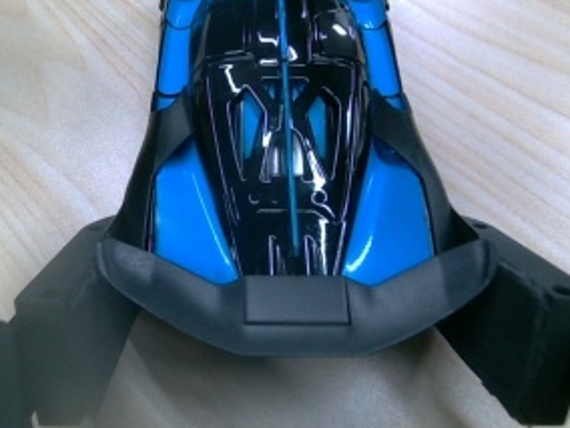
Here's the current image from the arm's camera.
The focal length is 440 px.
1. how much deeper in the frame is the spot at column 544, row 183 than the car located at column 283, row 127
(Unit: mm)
Something like 48 millimetres.
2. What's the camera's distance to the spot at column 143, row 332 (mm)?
Approximately 98 millimetres.
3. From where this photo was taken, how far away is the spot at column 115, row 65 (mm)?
About 143 millimetres from the camera.
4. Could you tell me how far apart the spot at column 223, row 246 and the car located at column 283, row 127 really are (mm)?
Best guess: 25 millimetres.
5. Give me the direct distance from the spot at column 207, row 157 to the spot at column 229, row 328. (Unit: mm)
It comes to 33 millimetres.
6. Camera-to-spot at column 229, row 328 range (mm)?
It's roughly 61 millimetres from the lens.
